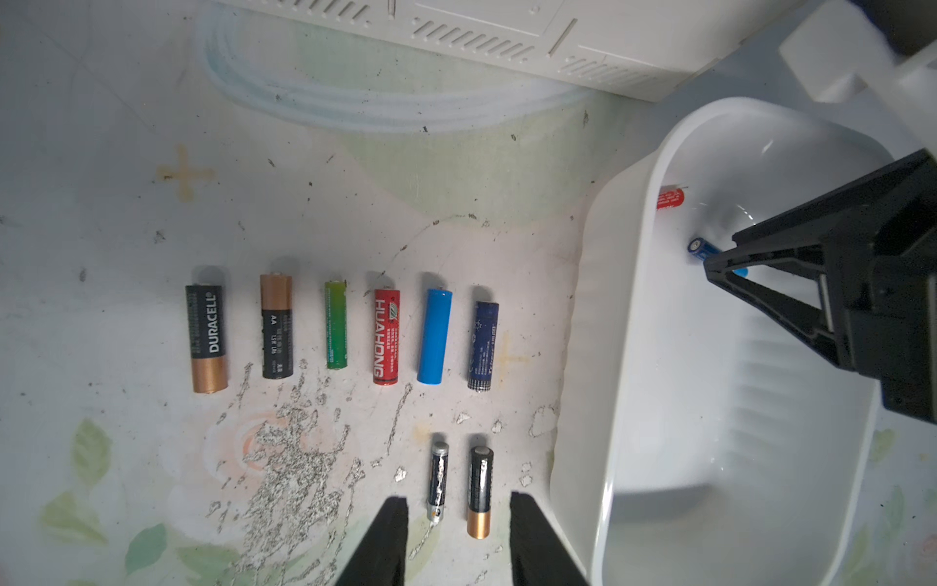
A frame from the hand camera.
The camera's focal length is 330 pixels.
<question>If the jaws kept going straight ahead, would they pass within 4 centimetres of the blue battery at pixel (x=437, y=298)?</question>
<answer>Yep.</answer>
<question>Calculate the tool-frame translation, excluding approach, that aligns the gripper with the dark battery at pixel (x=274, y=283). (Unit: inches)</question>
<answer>Left 3.5 inches, then up 1.1 inches.</answer>
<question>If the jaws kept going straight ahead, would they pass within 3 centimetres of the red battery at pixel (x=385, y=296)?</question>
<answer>Nope.</answer>
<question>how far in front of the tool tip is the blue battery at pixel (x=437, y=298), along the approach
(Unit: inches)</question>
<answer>3.8 inches.</answer>
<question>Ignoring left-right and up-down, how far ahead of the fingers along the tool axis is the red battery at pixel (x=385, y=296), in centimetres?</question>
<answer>9.1 centimetres.</answer>
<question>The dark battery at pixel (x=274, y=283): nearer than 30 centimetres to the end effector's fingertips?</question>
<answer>Yep.</answer>
